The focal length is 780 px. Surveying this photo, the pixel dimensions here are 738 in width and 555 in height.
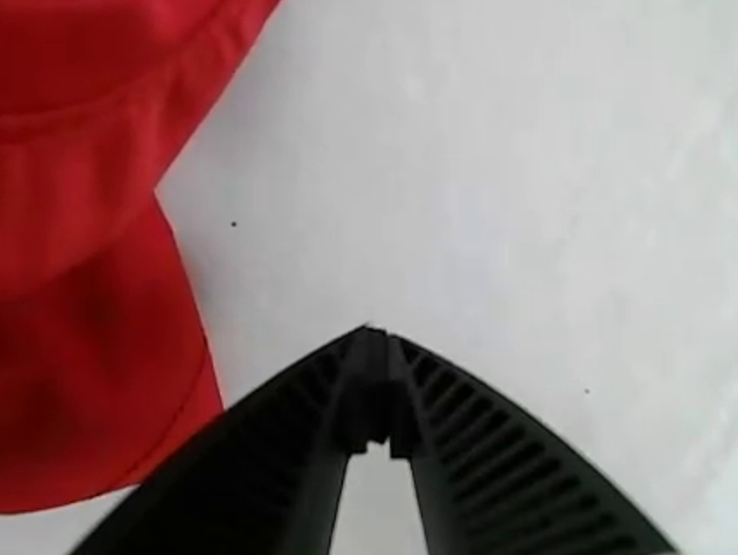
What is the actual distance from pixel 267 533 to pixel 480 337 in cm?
8.8

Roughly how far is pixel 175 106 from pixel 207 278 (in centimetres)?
5.5

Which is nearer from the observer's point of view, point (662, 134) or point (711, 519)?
point (662, 134)

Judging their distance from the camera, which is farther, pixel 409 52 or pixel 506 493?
pixel 409 52

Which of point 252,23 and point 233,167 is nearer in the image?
point 252,23

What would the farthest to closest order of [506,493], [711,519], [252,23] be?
[711,519] > [252,23] > [506,493]

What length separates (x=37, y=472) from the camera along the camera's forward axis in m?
0.16

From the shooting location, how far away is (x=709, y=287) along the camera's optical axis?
6.32 inches

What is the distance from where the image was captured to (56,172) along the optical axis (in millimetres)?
104

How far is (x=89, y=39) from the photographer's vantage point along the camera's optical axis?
9.5 centimetres

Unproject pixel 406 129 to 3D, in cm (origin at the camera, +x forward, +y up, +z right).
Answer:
(14.8, 2.8, 0.7)

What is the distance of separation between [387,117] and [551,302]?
5.3cm

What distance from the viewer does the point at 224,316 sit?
0.556 feet

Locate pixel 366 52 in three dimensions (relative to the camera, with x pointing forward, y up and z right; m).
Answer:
(0.141, 0.041, -0.001)

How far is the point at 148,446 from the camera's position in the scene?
0.16 meters

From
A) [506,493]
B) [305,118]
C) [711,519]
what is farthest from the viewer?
[711,519]

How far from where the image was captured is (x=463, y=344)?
6.70 inches

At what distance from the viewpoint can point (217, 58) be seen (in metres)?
0.12

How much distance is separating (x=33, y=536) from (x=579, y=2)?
17.8 centimetres

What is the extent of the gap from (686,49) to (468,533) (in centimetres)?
9.8

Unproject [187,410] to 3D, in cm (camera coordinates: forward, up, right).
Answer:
(16.4, -2.7, -3.6)

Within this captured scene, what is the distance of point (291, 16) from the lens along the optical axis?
13.9 cm
